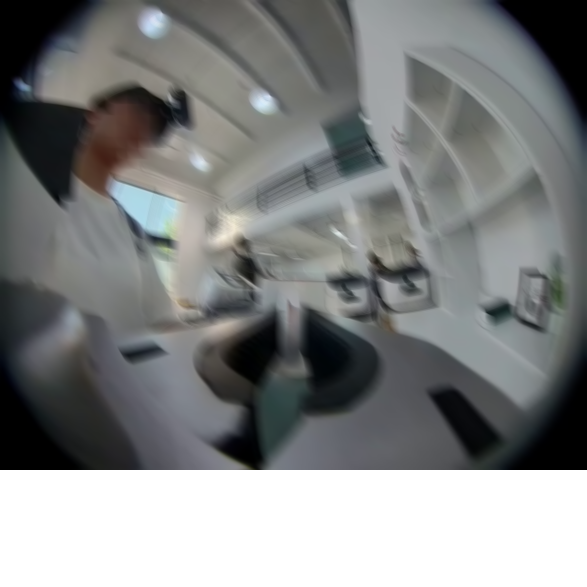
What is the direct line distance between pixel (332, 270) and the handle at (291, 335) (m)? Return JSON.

{"result_m": 6.57}

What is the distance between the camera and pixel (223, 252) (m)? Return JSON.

{"result_m": 5.80}

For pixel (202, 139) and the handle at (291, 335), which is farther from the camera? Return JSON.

{"result": "pixel (202, 139)"}

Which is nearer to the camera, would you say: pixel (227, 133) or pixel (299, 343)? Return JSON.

{"result": "pixel (299, 343)"}

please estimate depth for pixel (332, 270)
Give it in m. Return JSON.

{"result_m": 6.25}

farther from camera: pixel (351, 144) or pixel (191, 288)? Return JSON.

{"result": "pixel (191, 288)"}

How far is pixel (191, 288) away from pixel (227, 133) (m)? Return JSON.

{"result_m": 5.59}

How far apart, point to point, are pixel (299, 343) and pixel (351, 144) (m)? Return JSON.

{"result_m": 3.81}

